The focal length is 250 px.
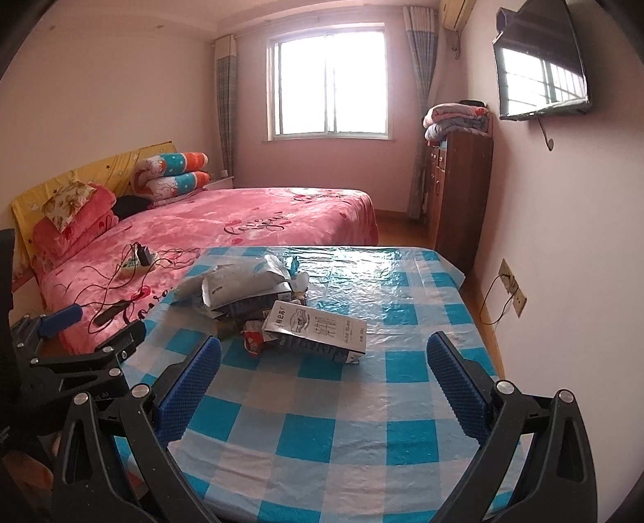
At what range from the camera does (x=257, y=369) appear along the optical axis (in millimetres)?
311

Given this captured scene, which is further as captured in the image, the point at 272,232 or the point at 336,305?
the point at 272,232

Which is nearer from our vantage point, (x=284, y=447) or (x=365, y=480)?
(x=365, y=480)

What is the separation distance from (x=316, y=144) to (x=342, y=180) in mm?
512

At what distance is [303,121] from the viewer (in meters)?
2.64

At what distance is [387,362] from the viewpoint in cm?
31.3

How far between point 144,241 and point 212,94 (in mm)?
2622

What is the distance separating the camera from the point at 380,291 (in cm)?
46.3

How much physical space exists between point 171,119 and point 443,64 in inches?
115.29

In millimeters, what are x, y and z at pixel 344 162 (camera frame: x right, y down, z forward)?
(244, -1082, 2597)

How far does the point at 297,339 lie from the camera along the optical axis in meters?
0.30

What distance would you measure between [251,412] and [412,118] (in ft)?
8.82

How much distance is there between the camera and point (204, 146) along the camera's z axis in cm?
271.2

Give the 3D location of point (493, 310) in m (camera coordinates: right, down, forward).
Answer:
(0.863, 0.246, 1.044)

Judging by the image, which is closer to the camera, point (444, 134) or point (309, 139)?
point (444, 134)

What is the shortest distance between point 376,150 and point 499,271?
1883mm

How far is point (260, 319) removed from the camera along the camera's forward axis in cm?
36.1

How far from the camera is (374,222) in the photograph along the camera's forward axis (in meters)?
1.83

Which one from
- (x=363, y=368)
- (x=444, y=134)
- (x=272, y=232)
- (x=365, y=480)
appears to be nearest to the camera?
(x=365, y=480)

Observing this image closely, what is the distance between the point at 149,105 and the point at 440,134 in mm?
2732

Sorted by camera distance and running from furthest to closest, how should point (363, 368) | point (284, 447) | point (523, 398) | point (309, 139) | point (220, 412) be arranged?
point (309, 139) > point (363, 368) > point (220, 412) > point (284, 447) > point (523, 398)

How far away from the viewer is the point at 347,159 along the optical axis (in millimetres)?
2575

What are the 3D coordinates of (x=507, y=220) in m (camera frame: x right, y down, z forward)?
(0.918, -0.208, 0.989)
